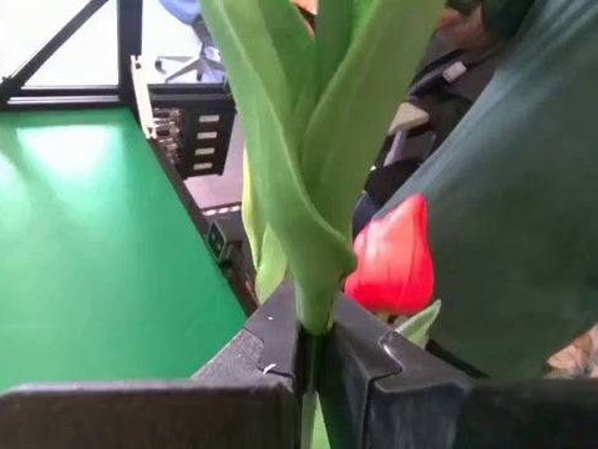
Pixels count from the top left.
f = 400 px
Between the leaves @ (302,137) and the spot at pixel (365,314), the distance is 3.7 cm.
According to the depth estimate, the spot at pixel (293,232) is 7.8 cm from the camera.
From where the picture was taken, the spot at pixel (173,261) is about 51.6 cm away.
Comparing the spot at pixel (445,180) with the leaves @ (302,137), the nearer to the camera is the leaves @ (302,137).
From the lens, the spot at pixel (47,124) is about 66.3 cm away.
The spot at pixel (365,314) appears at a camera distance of 8.3 cm.
